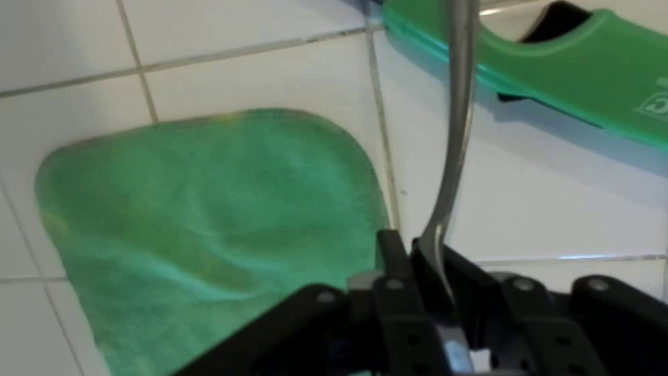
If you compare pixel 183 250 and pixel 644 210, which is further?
pixel 183 250

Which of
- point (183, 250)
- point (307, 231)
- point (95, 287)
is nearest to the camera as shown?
point (307, 231)

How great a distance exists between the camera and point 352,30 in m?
0.205

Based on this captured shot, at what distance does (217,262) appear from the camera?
26.1 centimetres

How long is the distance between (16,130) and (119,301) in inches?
4.39

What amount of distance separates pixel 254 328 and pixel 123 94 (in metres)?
0.177

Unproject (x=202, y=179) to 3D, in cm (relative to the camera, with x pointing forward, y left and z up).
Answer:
(24.3, 6.6, 0.4)

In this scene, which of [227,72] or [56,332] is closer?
[227,72]

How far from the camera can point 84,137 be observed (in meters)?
0.254

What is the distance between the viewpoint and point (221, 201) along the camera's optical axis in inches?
9.68

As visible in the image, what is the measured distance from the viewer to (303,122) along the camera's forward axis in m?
0.222

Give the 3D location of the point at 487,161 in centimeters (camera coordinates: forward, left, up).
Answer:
(21.2, -6.6, 1.1)

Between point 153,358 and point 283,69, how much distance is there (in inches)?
7.99

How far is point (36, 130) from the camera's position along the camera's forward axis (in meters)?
0.260

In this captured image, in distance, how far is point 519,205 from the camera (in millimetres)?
216

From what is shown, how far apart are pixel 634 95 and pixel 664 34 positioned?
0.105ft

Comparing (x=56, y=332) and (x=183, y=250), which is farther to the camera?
(x=56, y=332)

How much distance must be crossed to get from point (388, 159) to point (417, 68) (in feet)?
0.137

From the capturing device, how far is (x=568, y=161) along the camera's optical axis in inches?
8.07

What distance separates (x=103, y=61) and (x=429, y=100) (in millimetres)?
156

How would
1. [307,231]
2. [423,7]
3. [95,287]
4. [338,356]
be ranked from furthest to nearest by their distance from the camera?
1. [95,287]
2. [307,231]
3. [423,7]
4. [338,356]

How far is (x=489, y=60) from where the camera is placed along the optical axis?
178 millimetres

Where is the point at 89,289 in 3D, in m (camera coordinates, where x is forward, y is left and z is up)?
(0.291, 0.148, -0.062)
